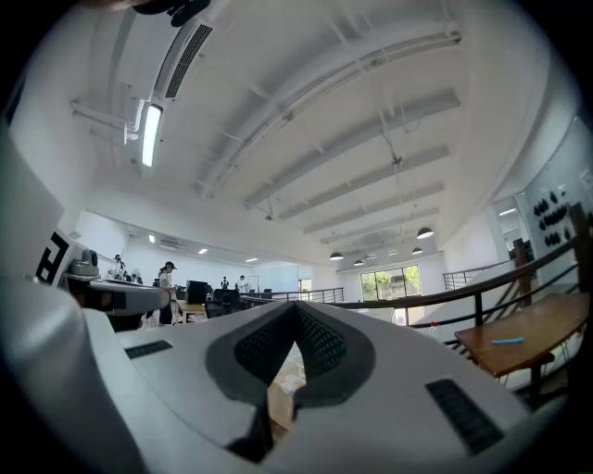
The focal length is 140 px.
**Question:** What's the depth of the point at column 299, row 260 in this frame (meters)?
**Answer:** 5.8 m

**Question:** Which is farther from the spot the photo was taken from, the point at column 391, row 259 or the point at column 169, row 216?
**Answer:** The point at column 391, row 259

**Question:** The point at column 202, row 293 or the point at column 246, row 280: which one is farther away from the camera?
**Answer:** The point at column 246, row 280

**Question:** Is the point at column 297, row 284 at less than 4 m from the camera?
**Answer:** No

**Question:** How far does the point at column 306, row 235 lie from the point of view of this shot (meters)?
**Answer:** 6.2 m

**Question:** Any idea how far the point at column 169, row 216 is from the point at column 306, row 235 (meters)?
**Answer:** 5.1 m

